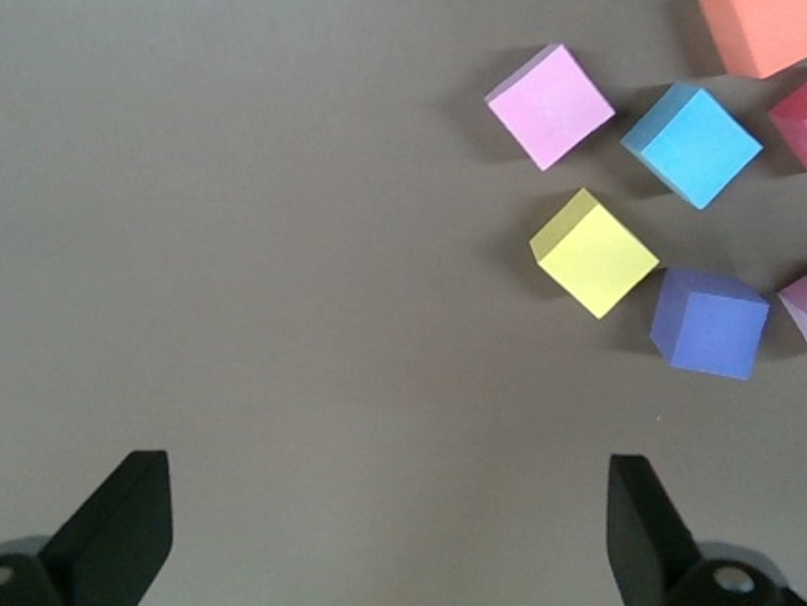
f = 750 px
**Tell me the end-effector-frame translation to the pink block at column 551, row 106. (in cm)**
Right by 8.8 centimetres, then up by 10.6 centimetres, then forward by 35.0 centimetres.

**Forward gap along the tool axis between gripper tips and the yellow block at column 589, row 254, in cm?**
36.5 centimetres.

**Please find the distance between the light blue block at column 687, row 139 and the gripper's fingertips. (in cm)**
40.8 centimetres.

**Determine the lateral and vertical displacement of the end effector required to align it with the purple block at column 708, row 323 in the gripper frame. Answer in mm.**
Right by 208 millimetres, then down by 49 millimetres.

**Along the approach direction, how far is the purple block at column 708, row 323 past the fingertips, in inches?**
14.7 inches.

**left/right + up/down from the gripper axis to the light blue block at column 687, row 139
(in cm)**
Right by 18.3 centimetres, then up by 8.4 centimetres.

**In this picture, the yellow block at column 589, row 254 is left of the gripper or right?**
Right.

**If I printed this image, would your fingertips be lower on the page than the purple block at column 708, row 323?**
Yes.

